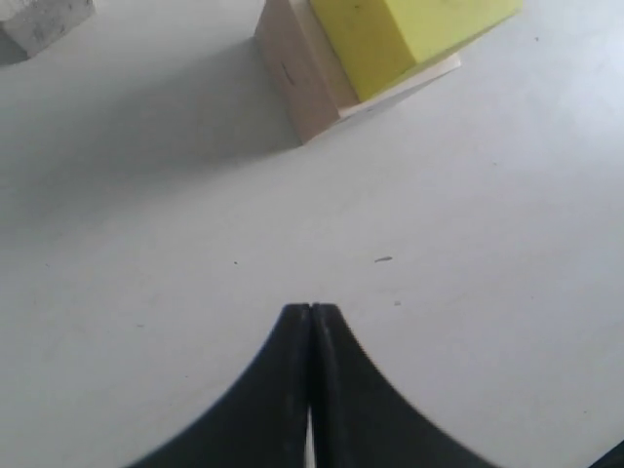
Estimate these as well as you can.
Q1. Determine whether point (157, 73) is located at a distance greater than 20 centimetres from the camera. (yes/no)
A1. Yes.

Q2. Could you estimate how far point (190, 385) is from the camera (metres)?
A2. Around 0.298 metres.

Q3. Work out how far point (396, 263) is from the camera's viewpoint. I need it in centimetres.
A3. Around 33.8 centimetres.

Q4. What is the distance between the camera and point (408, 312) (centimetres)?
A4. Around 33.8 centimetres.

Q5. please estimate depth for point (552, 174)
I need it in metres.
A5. Around 0.376 metres.

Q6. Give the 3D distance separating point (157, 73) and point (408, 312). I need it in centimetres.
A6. Around 23.0 centimetres.

